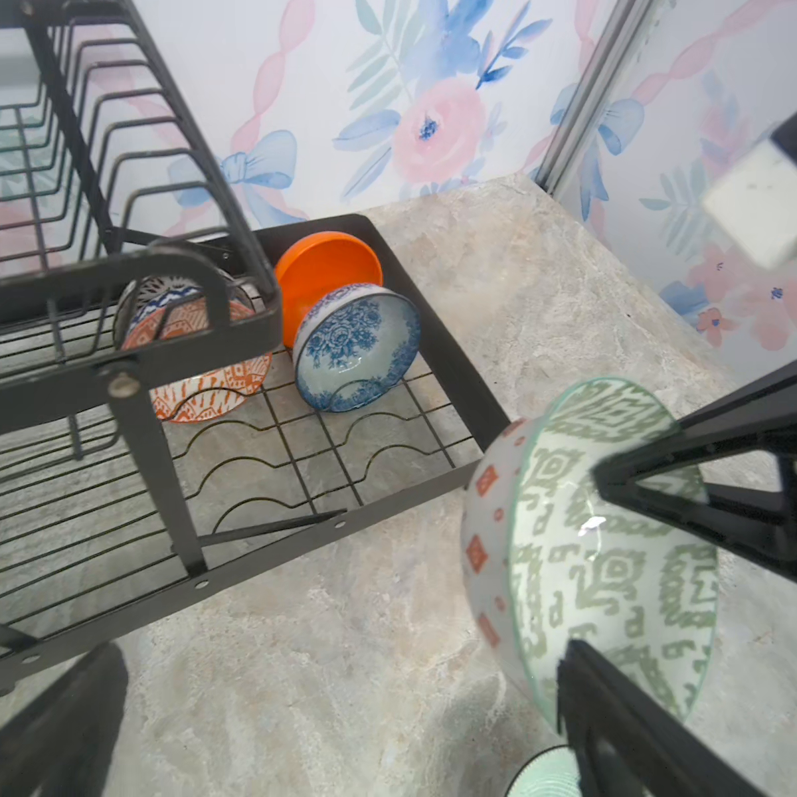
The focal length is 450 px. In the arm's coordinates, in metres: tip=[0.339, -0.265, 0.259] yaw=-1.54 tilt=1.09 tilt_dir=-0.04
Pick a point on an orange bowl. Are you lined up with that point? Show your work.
Orange bowl: at (328, 261)
Going straight down, the gripper lands at: (298, 715)
Error right in the picture ≈ 0.007 m
Error up in the picture ≈ 0.311 m
Picture right, in the arm's axes = (cos(yaw), sin(yaw)) = (cos(-1.54), sin(-1.54)) = (0.031, -1.000)
Picture up, in the arm's axes = (-sin(yaw), cos(yaw)) = (1.000, 0.031)
Move = error right · picture right + error up · picture up = 0.007 · (0.031, -1.000) + 0.311 · (1.000, 0.031) = (0.311, 0.003) m
Target = tip + move = (0.339, -0.265) + (0.311, 0.003) = (0.650, -0.262) m
Distance to move = √(0.311² + 0.003²) = 0.311 m
Lined up (within 0.02 m)? 0.311 ≥ 0.02, so no
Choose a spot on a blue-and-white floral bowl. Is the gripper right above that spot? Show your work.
Blue-and-white floral bowl: at (354, 350)
Going straight down, the gripper lands at: (298, 715)
Error right in the picture ≈ 0.037 m
Error up in the picture ≈ 0.266 m
Picture right, in the arm's axes = (cos(yaw), sin(yaw)) = (cos(-1.54), sin(-1.54)) = (0.031, -1.000)
Picture up, in the arm's axes = (-sin(yaw), cos(yaw)) = (1.000, 0.031)
Move = error right · picture right + error up · picture up = 0.037 · (0.031, -1.000) + 0.266 · (1.000, 0.031) = (0.267, -0.029) m
Target = tip + move = (0.339, -0.265) + (0.267, -0.029) = (0.606, -0.294) m
Distance to move = √(0.267² + (-0.029)²) = 0.269 m
Lined up (within 0.02 m)? 0.269 ≥ 0.02, so no
